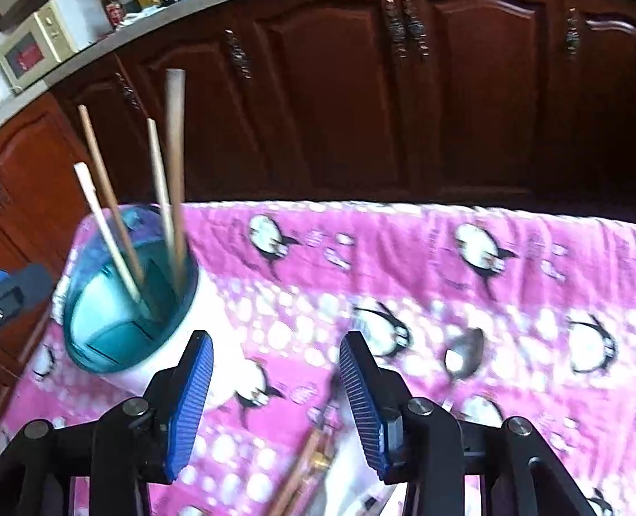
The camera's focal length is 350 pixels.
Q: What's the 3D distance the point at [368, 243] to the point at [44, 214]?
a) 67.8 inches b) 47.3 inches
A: b
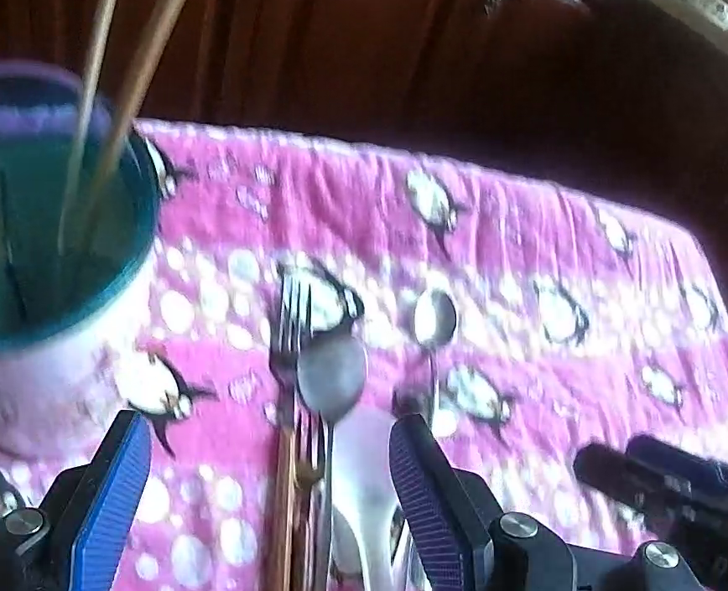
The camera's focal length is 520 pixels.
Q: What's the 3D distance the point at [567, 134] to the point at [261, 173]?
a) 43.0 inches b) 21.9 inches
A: a
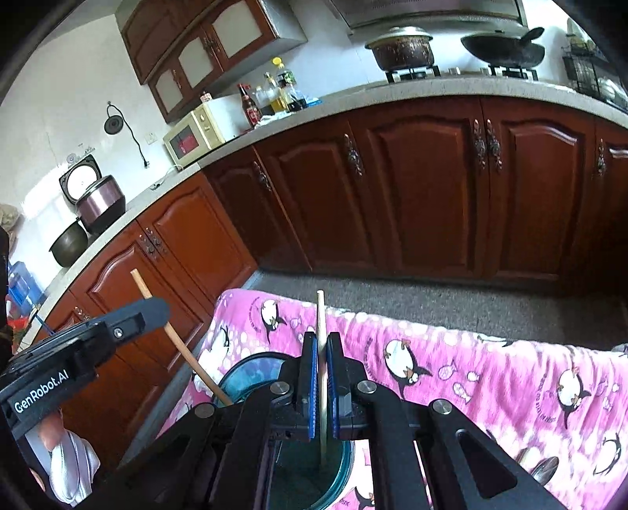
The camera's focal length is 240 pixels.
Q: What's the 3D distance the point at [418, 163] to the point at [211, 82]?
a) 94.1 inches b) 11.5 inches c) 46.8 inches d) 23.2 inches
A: c
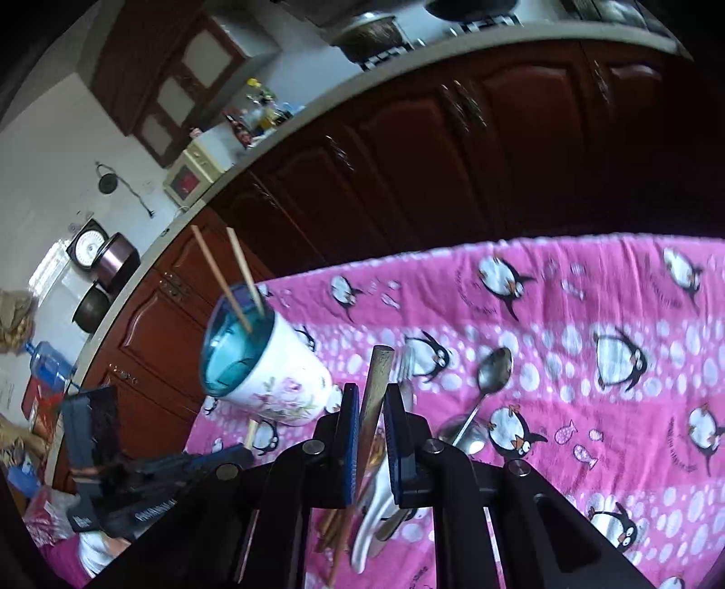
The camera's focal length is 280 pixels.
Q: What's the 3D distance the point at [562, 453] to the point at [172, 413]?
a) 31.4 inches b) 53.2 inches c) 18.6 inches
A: b
